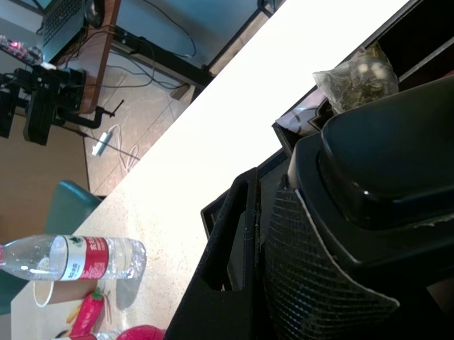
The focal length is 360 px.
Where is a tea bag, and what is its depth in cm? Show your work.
Pixel: (355, 81)
Edge pixels: (325, 96), (391, 66)
Size in pixels = √((391 - 325)² + (96 - 66)²) = 72 px
Actual size ≈ 4.8 cm
Depth = focal length × actual size / size in pixels = 360 × 4.8 / 72 = 24.0 cm
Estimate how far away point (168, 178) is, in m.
0.56
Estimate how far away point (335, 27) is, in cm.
40.0
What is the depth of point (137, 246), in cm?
56.8
